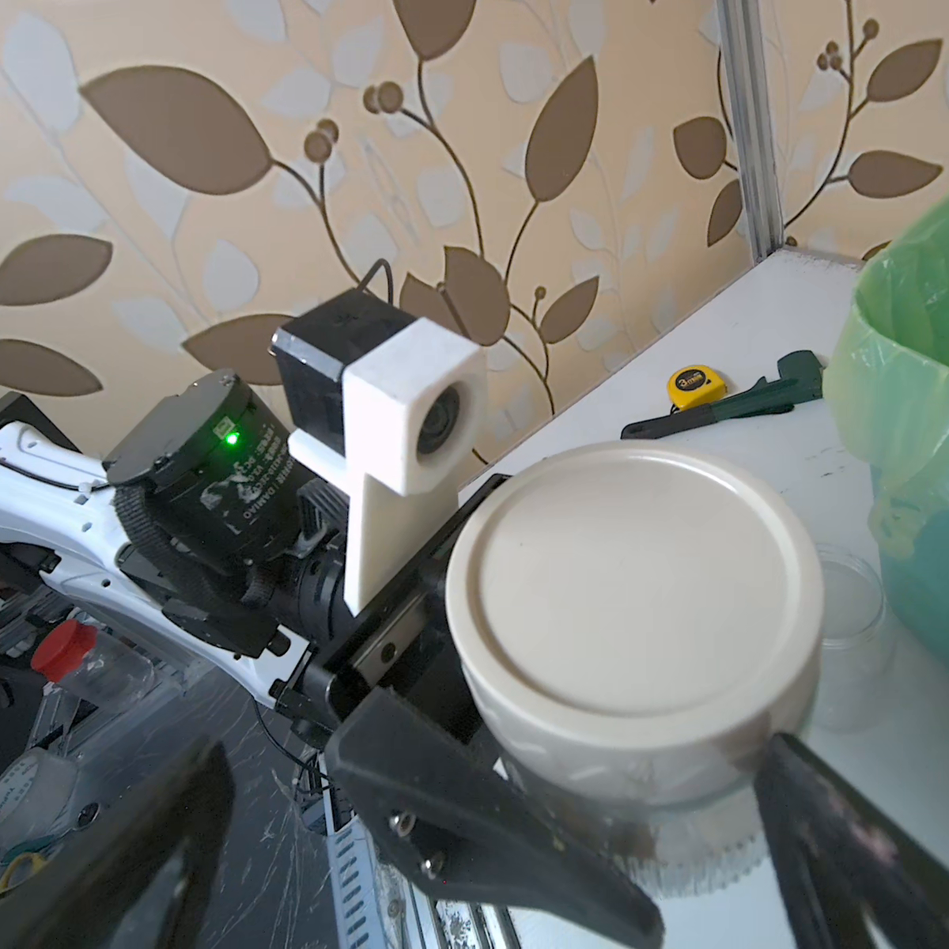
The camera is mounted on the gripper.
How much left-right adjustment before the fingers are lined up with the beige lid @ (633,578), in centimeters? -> 3.2 centimeters to the right.
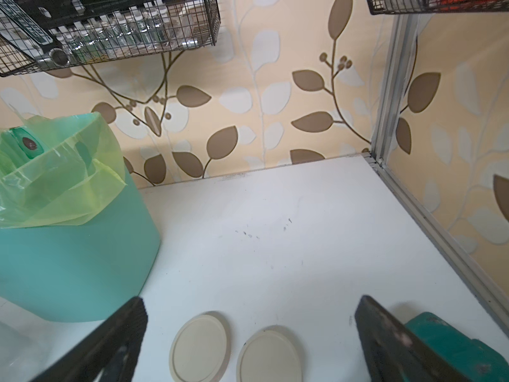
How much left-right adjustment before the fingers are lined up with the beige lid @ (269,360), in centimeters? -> 2.6 centimeters to the right.
